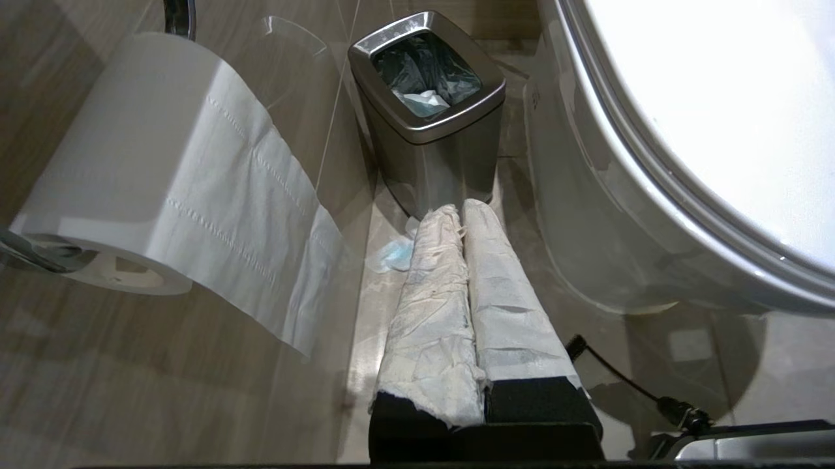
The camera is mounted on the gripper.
Relative to the camera, the toilet roll located at column 137, row 193 sits at a depth of 0.166 m.
Measured across, the lid located at column 419, row 129 comes to 0.183 m.
Measured from the camera, the lid located at column 419, row 129 is 0.579 m away.
In the real scene, the toilet bowl located at column 680, row 90 and the lid located at column 419, row 129 are separated by 0.316 m, point to point.
